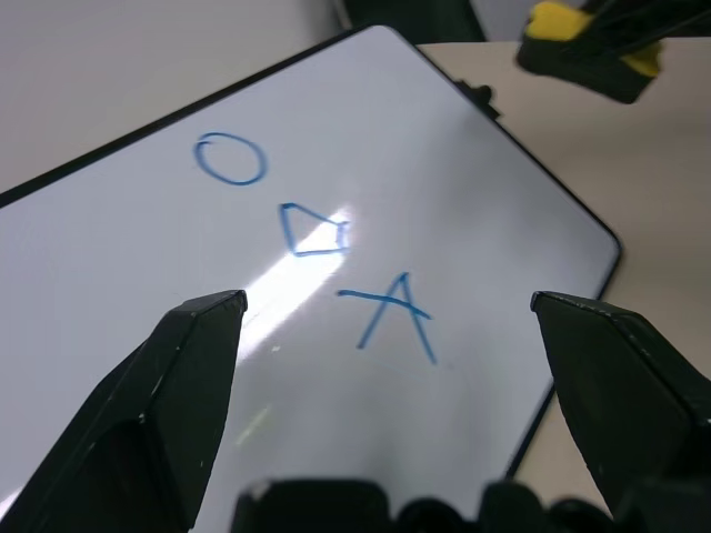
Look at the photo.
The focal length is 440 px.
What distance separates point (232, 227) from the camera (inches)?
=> That's 6.8 in.
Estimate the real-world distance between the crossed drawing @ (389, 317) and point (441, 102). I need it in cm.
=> Close to 14.0 cm.
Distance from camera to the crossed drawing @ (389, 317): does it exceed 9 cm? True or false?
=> true
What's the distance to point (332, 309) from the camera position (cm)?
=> 17.3 cm from the camera.
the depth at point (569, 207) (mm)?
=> The depth is 255 mm.
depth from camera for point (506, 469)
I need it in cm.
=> The camera is 16.9 cm from point (506, 469).
